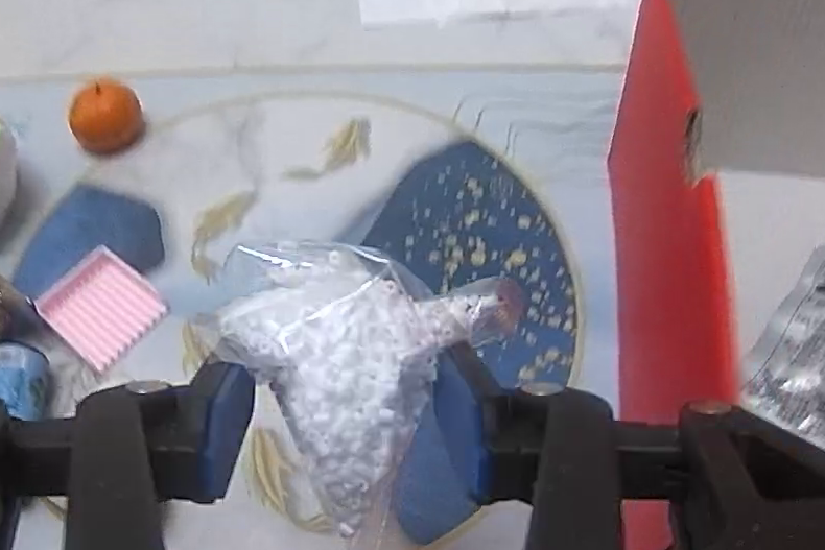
Input: Determine the physical width of the orange. Reply in plain English.
Output: The physical width of the orange comes out to 3.7cm.
Input: What's the camera depth reading for the orange? Reply in plain English.
Output: The orange is at a depth of 37.2cm.
